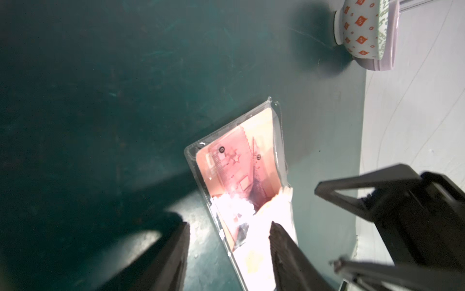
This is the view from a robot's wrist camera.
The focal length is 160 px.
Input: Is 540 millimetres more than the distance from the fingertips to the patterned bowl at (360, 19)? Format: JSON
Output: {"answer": true}
